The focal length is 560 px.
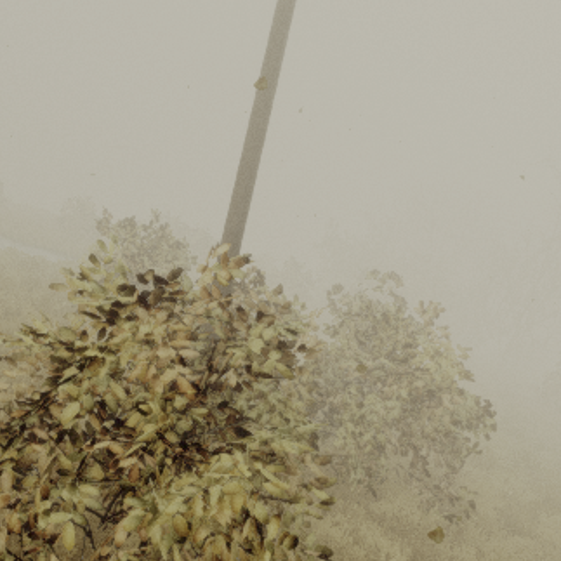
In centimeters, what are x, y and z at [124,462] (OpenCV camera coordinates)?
(-89, 103, 302)

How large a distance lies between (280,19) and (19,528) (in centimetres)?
676

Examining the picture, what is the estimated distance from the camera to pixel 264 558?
263cm

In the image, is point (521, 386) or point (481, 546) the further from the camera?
point (521, 386)

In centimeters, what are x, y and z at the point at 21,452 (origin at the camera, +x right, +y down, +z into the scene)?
(-163, 109, 325)

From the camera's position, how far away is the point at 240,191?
24.0 ft

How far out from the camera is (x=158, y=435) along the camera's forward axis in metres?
2.90

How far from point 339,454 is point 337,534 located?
1542mm

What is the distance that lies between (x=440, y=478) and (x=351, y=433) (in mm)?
2314

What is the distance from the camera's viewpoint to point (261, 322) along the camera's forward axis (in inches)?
156

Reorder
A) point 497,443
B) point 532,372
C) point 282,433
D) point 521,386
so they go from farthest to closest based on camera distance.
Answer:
point 532,372, point 521,386, point 497,443, point 282,433

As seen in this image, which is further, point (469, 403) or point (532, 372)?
point (532, 372)

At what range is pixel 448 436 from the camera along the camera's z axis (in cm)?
906

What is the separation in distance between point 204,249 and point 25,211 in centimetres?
1207

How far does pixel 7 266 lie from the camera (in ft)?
47.4

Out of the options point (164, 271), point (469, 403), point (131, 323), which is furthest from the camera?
point (164, 271)

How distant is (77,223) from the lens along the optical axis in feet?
93.7

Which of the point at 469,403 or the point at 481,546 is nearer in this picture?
the point at 481,546

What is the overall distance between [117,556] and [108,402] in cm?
103

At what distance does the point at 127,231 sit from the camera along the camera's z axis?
1182 centimetres

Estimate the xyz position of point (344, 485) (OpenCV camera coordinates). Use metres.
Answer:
(0.78, 2.72, 7.66)
